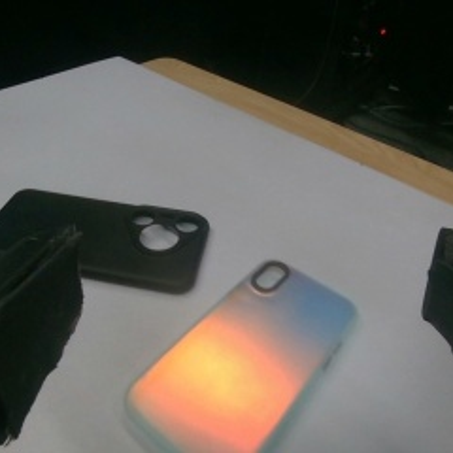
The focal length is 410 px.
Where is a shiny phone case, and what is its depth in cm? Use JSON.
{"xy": [246, 372], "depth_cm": 23.5}
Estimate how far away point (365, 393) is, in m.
0.23
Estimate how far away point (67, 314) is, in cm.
8.3
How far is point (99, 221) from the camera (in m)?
0.31
